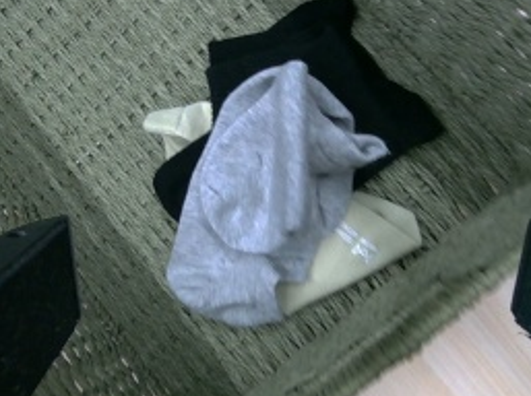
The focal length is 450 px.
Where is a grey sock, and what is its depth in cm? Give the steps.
Location: (263, 188)
Edge pixels: (190, 308), (329, 91)
Apparent size = sqrt((329 - 190)^2 + (308 - 91)^2) = 258 px
Actual size: about 13.7 cm
Distance = focal length * actual size / apparent size = 450 * 13.7 / 258 = 23.9 cm
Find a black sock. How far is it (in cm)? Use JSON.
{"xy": [335, 54], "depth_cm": 24.1}
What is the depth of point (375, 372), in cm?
14.9
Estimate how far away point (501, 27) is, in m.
0.184
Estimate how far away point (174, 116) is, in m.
0.235
